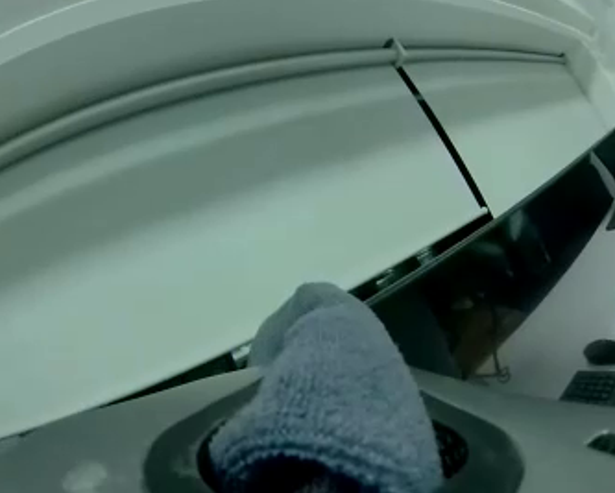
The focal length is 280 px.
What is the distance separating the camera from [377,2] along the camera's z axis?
1.853 feet

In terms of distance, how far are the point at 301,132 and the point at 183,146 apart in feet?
0.900

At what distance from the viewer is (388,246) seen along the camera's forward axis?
0.623 metres

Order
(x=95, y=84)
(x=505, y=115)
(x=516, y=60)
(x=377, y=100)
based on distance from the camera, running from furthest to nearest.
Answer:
1. (x=516, y=60)
2. (x=505, y=115)
3. (x=377, y=100)
4. (x=95, y=84)

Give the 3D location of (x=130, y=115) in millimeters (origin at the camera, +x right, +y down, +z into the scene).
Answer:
(-408, -293, 540)

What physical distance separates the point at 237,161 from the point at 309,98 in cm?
26.4

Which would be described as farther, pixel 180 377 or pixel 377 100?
pixel 377 100

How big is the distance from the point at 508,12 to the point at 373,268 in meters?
1.230

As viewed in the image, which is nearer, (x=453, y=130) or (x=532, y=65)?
(x=453, y=130)

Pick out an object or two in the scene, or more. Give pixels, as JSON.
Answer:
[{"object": "cloth", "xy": [324, 392]}, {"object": "monitor", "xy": [518, 255]}]

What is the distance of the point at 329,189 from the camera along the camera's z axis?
2.027 ft

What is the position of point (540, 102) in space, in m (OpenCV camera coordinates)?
(1.114, -0.675, 0.991)

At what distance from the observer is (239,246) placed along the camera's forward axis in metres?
0.545

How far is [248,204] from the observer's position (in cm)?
56.7

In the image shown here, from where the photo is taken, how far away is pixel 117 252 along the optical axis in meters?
0.486

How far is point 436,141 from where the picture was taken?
737mm

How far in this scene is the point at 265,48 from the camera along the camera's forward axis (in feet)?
1.955

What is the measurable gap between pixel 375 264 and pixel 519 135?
2.792 ft
